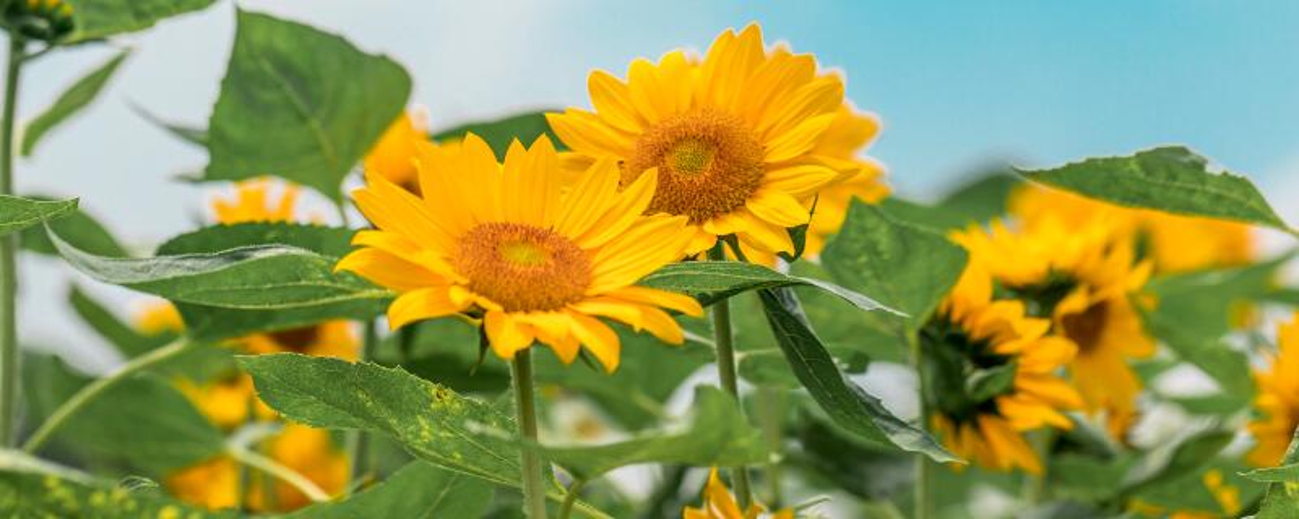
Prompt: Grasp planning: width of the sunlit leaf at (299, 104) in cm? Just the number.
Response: 9.3

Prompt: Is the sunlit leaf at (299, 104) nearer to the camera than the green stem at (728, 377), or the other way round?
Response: green stem

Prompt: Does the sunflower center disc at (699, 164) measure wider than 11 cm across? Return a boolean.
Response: false

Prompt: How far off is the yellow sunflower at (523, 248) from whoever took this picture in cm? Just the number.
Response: 88.3

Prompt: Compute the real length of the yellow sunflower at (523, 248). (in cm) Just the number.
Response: 13.2

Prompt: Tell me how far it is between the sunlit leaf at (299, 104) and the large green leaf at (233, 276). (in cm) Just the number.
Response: 34.2

